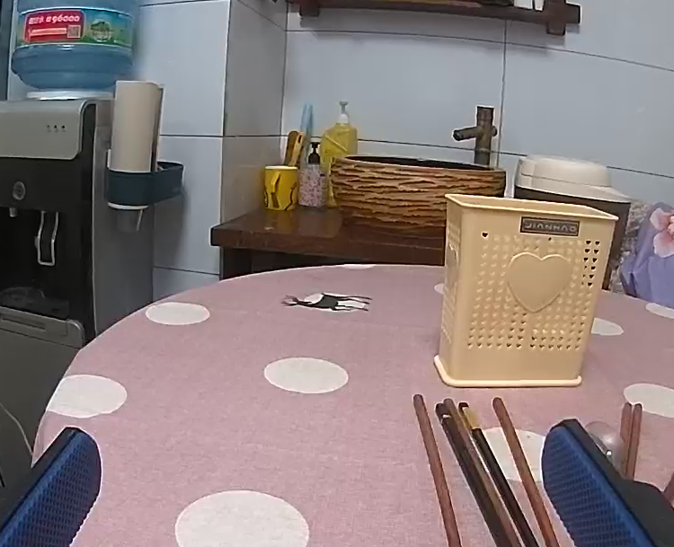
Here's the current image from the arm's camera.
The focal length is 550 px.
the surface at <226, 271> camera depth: 1189 millimetres
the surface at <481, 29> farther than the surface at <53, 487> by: 1249 millimetres
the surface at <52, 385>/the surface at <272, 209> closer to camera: The surface at <52, 385>
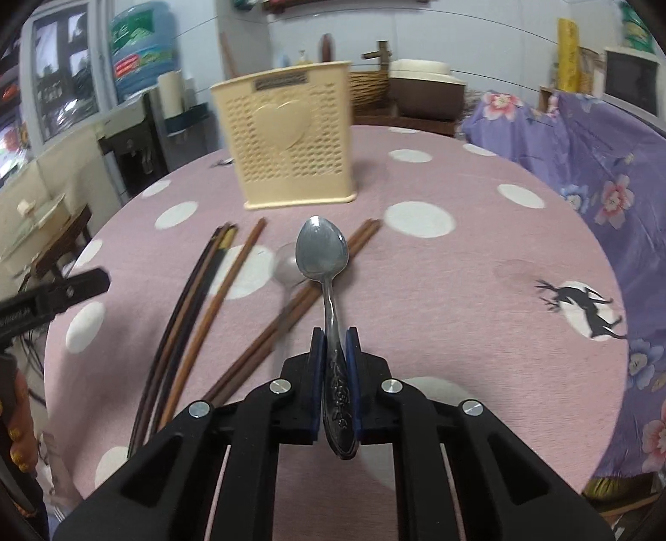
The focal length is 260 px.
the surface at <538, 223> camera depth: 240 millimetres
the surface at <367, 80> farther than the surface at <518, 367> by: 545 millimetres
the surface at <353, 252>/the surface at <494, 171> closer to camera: The surface at <353, 252>
